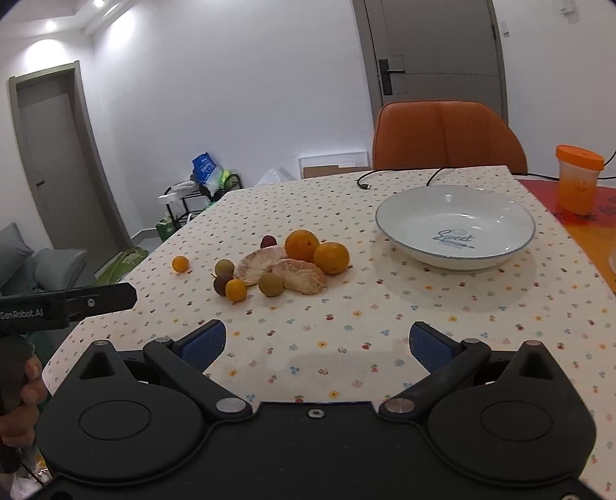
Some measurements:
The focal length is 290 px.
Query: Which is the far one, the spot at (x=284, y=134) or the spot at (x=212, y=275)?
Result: The spot at (x=284, y=134).
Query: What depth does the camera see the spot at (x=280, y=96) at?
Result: 1684 millimetres.
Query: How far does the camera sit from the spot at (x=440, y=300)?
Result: 262 millimetres.
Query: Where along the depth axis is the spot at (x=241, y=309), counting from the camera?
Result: 303 millimetres.
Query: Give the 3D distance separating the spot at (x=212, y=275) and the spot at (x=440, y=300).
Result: 288 millimetres.
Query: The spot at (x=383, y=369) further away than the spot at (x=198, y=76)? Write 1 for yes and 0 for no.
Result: 0
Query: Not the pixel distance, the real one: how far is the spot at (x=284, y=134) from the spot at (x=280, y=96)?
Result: 264 millimetres.
